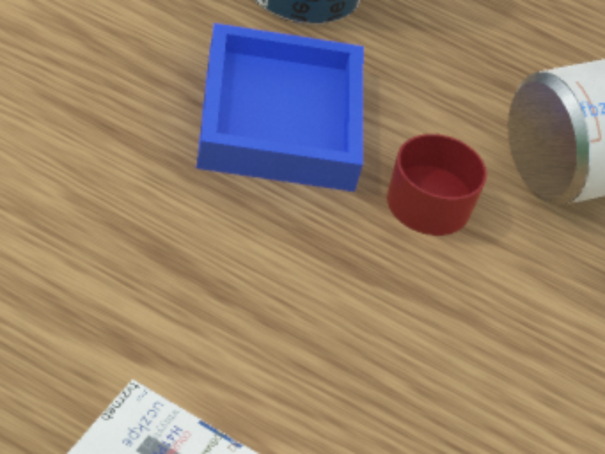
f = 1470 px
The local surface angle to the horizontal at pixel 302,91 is 0 deg.
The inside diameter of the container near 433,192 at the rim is 4 cm.
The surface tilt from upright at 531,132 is 0 deg.
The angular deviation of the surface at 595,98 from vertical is 76 deg.
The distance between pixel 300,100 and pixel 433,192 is 9 cm.
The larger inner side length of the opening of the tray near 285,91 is 7 cm.
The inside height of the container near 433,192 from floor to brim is 2 cm.
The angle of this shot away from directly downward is 44 deg.
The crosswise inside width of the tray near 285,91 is 6 cm.
